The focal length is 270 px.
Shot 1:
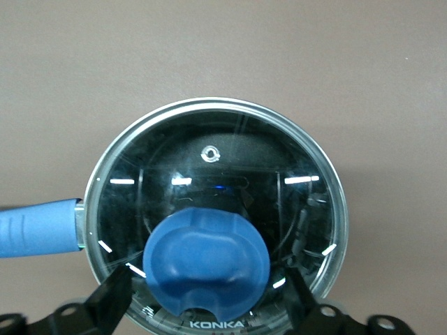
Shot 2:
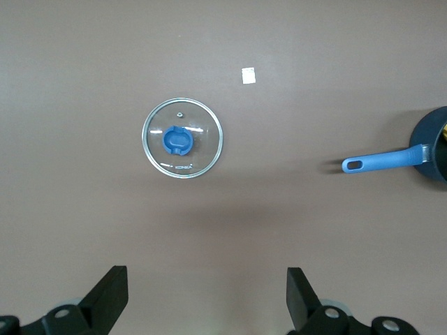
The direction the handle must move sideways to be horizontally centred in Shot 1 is right.
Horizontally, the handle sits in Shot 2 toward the right.
